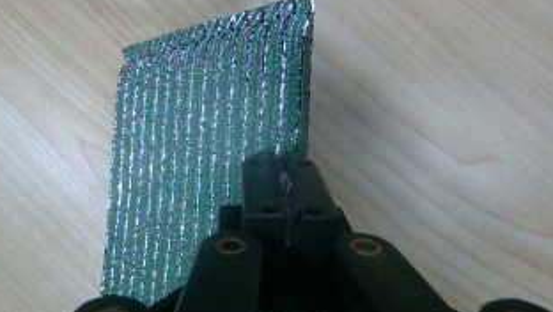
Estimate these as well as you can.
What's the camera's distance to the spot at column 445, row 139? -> 19.3 cm.
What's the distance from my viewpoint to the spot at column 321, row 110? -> 19.1 cm.
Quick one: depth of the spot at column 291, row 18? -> 12.3 cm.
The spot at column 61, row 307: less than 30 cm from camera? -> Yes.
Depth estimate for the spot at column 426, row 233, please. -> 18.8 cm.
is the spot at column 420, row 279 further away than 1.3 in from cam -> Yes.
